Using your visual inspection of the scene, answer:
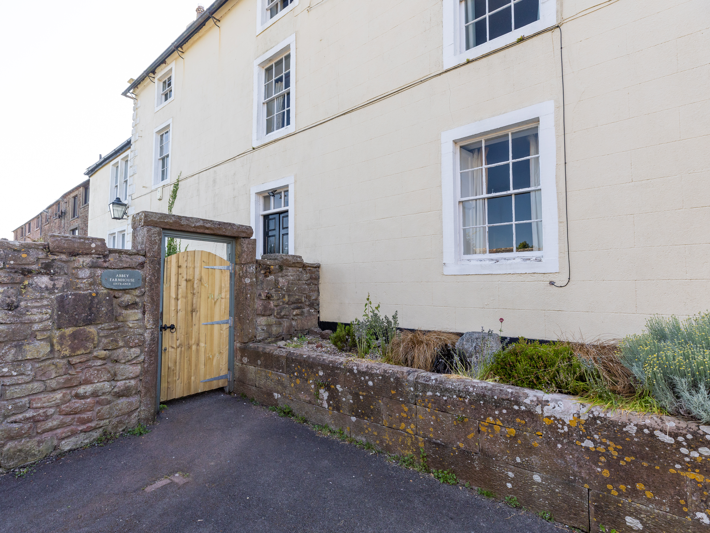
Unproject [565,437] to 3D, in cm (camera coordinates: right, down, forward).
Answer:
(138, 113, 256)

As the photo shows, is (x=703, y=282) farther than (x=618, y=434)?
Yes

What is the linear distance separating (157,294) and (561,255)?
15.0 feet

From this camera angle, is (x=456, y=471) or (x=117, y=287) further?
(x=117, y=287)

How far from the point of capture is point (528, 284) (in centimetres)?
448

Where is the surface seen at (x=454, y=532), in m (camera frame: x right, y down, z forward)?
(0.65, 1.74, 2.51)

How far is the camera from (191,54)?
32.4ft

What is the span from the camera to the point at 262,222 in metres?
7.93

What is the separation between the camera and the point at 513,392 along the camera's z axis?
111 inches

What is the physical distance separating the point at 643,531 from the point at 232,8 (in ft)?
35.7

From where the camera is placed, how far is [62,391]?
3540 millimetres

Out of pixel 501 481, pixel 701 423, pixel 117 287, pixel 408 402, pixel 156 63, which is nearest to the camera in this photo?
pixel 701 423

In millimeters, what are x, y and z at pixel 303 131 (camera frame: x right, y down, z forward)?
(-953, -2476, 7039)

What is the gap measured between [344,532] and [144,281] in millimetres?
3238

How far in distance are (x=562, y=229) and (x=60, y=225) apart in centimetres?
2297

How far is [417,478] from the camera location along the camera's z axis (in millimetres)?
3148

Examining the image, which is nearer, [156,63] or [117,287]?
[117,287]

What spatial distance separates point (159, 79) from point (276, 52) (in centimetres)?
525

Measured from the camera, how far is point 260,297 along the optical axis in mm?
5352

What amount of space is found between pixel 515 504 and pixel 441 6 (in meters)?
5.82

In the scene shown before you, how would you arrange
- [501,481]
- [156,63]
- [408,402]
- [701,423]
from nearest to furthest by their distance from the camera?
[701,423]
[501,481]
[408,402]
[156,63]

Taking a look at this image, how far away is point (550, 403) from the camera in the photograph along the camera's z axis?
8.66 ft

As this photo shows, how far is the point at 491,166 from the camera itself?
4.91m
